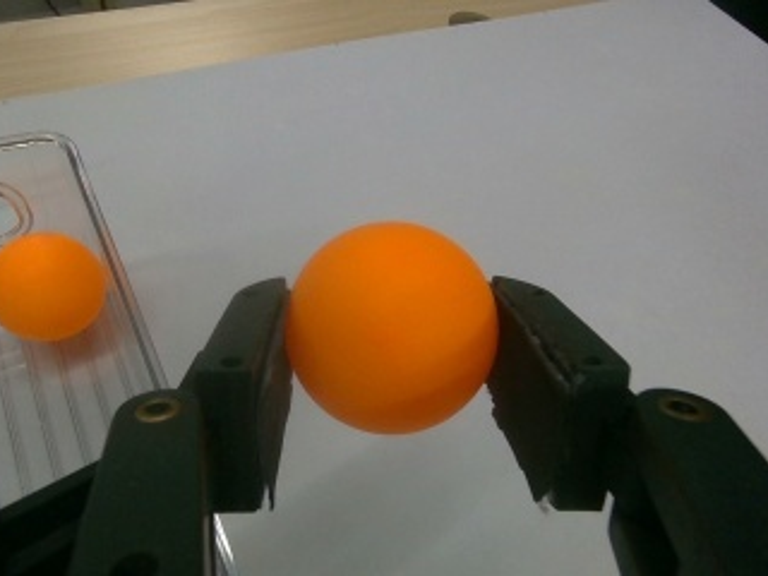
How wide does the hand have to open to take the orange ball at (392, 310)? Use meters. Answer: ~0.035 m
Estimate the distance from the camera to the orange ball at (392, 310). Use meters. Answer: ~0.073 m
